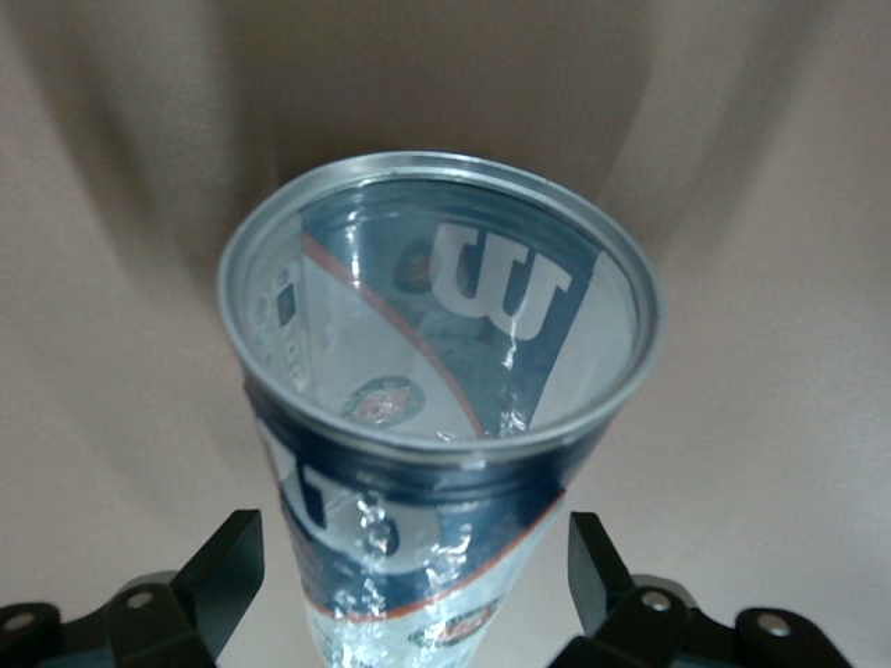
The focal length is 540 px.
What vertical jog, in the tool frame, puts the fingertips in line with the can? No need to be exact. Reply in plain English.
Estimate: 7 cm up.

